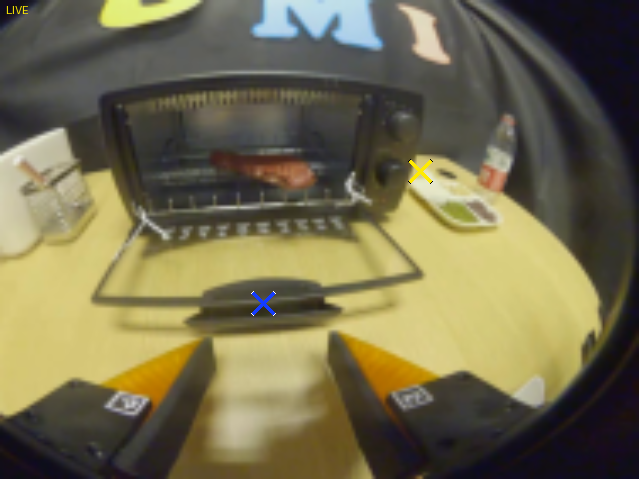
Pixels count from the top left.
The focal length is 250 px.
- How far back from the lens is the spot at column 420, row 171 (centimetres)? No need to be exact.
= 56
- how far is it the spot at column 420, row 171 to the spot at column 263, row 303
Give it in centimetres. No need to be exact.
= 55
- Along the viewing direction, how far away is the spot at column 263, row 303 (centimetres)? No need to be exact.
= 16
